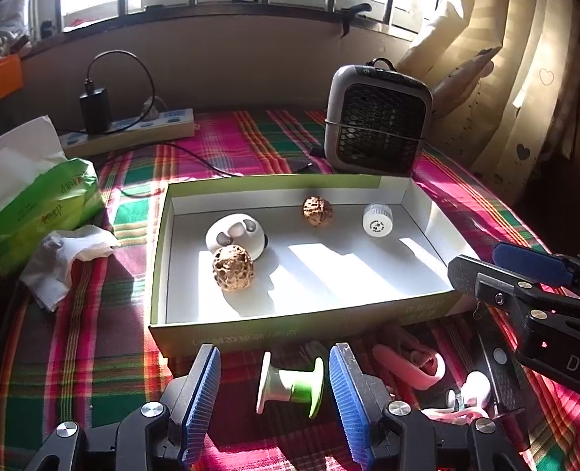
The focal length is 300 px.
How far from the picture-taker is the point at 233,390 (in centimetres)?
14.8

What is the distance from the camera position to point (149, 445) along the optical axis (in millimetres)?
55

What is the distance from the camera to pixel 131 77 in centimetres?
45.7

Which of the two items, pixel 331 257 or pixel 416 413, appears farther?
pixel 331 257

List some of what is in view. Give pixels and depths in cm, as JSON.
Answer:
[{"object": "green-and-white spool", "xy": [291, 384], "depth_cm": 13.1}, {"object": "white round cap", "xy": [376, 219], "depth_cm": 25.2}, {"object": "white earbud case", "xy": [233, 234], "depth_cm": 21.6}, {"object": "shallow white-lined box", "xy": [304, 329], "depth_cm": 16.0}, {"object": "green tissue pack", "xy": [37, 198], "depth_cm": 20.4}]

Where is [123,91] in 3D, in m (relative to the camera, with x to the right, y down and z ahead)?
(-0.312, -0.292, 0.466)

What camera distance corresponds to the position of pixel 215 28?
45.8 centimetres

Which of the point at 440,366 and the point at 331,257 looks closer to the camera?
the point at 440,366

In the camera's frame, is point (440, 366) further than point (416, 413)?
Yes

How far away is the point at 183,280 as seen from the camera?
20.1cm

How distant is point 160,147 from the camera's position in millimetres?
377

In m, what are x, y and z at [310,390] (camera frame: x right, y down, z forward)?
(0.011, 0.075, 0.131)

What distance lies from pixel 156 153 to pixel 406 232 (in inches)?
12.64

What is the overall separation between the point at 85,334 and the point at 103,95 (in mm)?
358

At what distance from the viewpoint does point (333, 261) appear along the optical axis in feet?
0.767

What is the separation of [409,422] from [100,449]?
0.085m

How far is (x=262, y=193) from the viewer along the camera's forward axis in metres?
0.266

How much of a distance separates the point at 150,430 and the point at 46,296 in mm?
181
